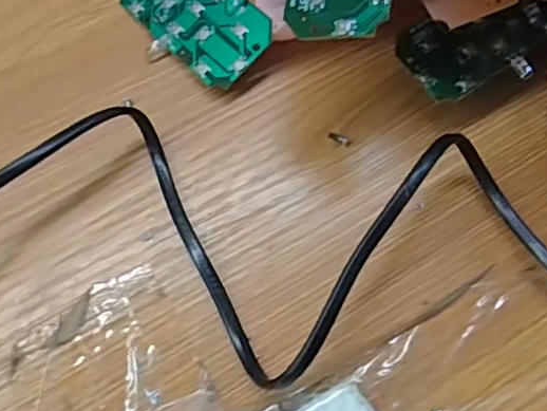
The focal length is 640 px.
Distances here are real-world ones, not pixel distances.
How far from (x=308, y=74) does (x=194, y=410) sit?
13.7cm

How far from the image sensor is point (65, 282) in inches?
9.42

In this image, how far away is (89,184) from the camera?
0.253 metres

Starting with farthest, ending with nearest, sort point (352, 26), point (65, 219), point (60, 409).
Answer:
point (65, 219) > point (60, 409) > point (352, 26)

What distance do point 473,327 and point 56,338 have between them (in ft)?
0.485

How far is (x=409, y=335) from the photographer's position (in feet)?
0.752

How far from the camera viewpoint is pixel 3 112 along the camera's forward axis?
26.3 centimetres

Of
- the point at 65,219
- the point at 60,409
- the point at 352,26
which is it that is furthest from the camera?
the point at 65,219

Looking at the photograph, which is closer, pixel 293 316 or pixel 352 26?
pixel 352 26

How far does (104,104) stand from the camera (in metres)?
0.264

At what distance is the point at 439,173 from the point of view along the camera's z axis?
250 mm

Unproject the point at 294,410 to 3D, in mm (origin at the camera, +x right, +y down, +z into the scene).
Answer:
(7, 68, 219)

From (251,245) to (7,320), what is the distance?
0.089m

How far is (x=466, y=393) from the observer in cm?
22.3

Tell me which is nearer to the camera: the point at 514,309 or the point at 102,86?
the point at 514,309

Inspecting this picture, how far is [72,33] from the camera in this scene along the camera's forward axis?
27.7cm

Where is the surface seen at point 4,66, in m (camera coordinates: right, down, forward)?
(-0.113, -0.059, 0.271)

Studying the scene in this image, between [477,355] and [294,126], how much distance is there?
0.111 metres

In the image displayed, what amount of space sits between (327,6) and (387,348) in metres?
0.119

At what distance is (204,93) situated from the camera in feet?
0.864

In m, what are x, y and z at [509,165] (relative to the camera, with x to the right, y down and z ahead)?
(0.095, -0.016, 0.251)

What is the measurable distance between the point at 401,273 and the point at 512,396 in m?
0.056
